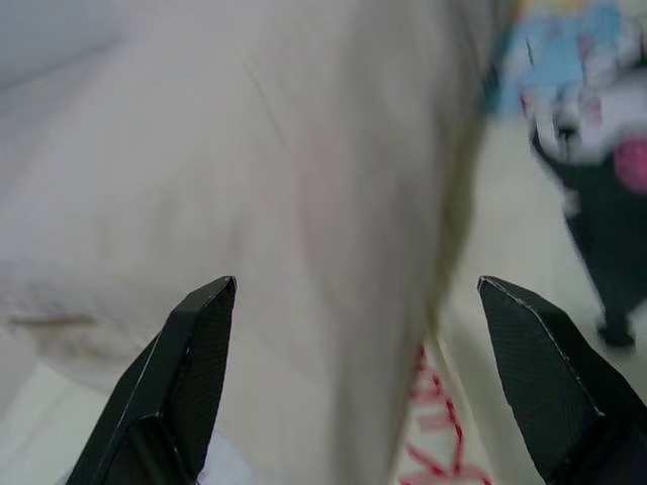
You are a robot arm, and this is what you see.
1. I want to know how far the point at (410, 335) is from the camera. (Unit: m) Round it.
0.26 metres
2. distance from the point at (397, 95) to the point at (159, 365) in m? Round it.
0.25 metres
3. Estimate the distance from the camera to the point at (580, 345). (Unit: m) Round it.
0.08 metres
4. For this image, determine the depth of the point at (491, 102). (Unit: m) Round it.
0.34 metres
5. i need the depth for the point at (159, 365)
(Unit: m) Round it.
0.07 metres
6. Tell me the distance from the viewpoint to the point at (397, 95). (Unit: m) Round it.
0.28 metres
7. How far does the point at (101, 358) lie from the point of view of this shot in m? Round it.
0.31 metres
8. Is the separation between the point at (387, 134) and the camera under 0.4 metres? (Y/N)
Y
